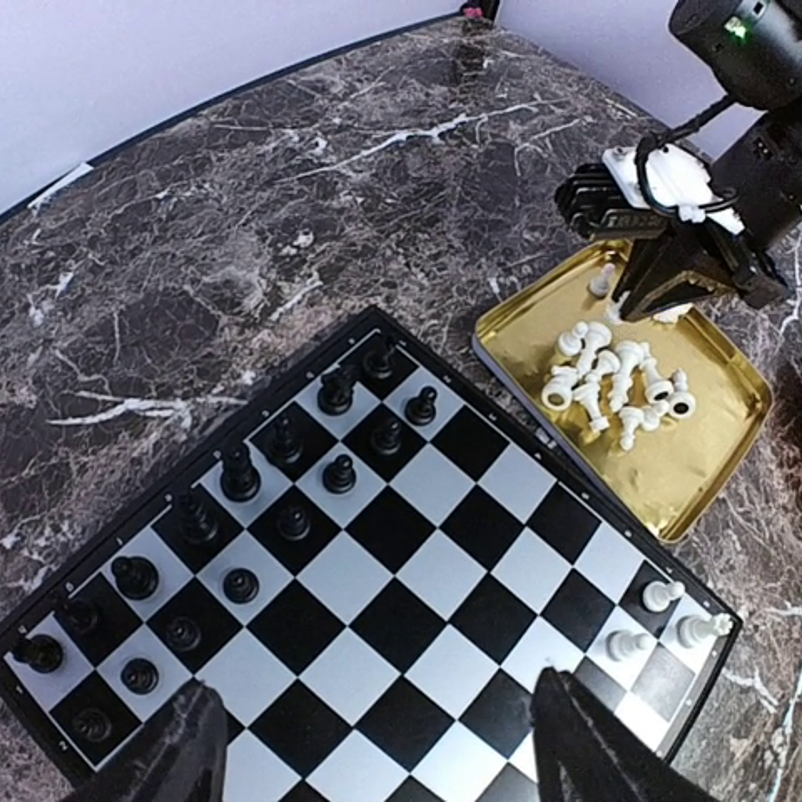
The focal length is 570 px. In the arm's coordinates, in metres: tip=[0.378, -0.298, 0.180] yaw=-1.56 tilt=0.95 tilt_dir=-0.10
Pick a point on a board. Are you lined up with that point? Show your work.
Board: at (383, 659)
Where the gripper would land, going straight down: (326, 706)
Offset right in the picture ≈ 0.024 m
Offset up in the picture ≈ 0.022 m
Picture right, in the arm's axes = (cos(yaw), sin(yaw)) = (cos(-1.56), sin(-1.56)) = (0.011, -1.000)
Picture up, in the arm's axes = (-sin(yaw), cos(yaw)) = (1.000, 0.011)
Move = offset right × picture right + offset up × picture up = 0.024 × (0.011, -1.000) + 0.022 × (1.000, 0.011) = (0.022, -0.024) m
New position = tip + move = (0.378, -0.298) + (0.022, -0.024) = (0.400, -0.322) m
Length of the move = √(0.022² + (-0.024)²) = 0.033 m
Lined up (within 0.02 m)? 0.033 ≥ 0.02, so no
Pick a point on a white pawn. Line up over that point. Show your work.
White pawn: at (699, 630)
Where the gripper would land, going straight down: (326, 706)
Offset right in the picture ≈ 0.186 m
Offset up in the picture ≈ 0.021 m
Picture right, in the arm's axes = (cos(yaw), sin(yaw)) = (cos(-1.56), sin(-1.56)) = (0.011, -1.000)
Picture up, in the arm's axes = (-sin(yaw), cos(yaw)) = (1.000, 0.011)
Move = offset right × picture right + offset up × picture up = 0.186 × (0.011, -1.000) + 0.021 × (1.000, 0.011) = (0.023, -0.186) m
New position = tip + move = (0.378, -0.298) + (0.023, -0.186) = (0.401, -0.484) m
Length of the move = √(0.023² + (-0.186)²) = 0.187 m
Lined up before the move (within 0.02 m)? 0.187 ≥ 0.02, so no
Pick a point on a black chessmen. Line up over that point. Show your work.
Black chessmen: at (134, 572)
Where the gripper would land, going straight down: (326, 706)
Offset right in the picture ≈ -0.084 m
Offset up in the picture ≈ 0.052 m
Picture right, in the arm's axes = (cos(yaw), sin(yaw)) = (cos(-1.56), sin(-1.56)) = (0.011, -1.000)
Picture up, in the arm's axes = (-sin(yaw), cos(yaw)) = (1.000, 0.011)
Move = offset right × picture right + offset up × picture up = -0.084 × (0.011, -1.000) + 0.052 × (1.000, 0.011) = (0.051, 0.085) m
New position = tip + move = (0.378, -0.298) + (0.051, 0.085) = (0.429, -0.213) m
Length of the move = √(0.051² + 0.085²) = 0.099 m
Lined up before the move (within 0.02 m)? 0.099 ≥ 0.02, so no
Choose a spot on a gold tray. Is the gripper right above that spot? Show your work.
Gold tray: at (679, 466)
Where the gripper would land, going straight down: (326, 706)
Offset right in the picture ≈ 0.213 m
Offset up in the picture ≈ 0.124 m
Picture right, in the arm's axes = (cos(yaw), sin(yaw)) = (cos(-1.56), sin(-1.56)) = (0.011, -1.000)
Picture up, in the arm's axes = (-sin(yaw), cos(yaw)) = (1.000, 0.011)
Move = offset right × picture right + offset up × picture up = 0.213 × (0.011, -1.000) + 0.124 × (1.000, 0.011) = (0.126, -0.212) m
New position = tip + move = (0.378, -0.298) + (0.126, -0.212) = (0.504, -0.510) m
Length of the move = √(0.126² + (-0.212)²) = 0.247 m
Lined up (within 0.02 m)? 0.247 ≥ 0.02, so no
